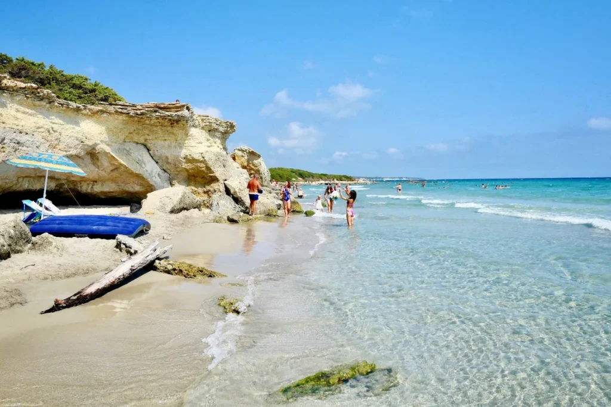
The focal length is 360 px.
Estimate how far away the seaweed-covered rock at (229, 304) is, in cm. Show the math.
Edges: (217, 304), (239, 307)
Actual size: about 31.3 cm
Size in the image = sqrt((239 - 217)^2 + (307 - 304)^2) = 22 px
Depth = focal length * actual size / size in the image = 360 * 31.3 / 22 = 512.2 cm
